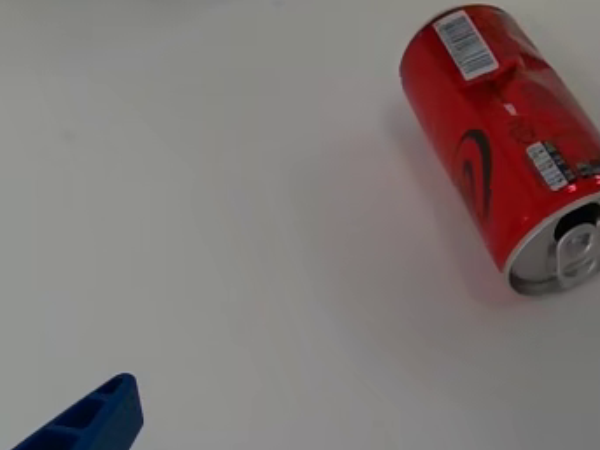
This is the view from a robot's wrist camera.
As far as I can tell, the can is 0.220 metres from the camera.
Judging from the image, the can is about 0.112 metres long.
A gripper closing on the can needs an opening of about 0.051 metres.
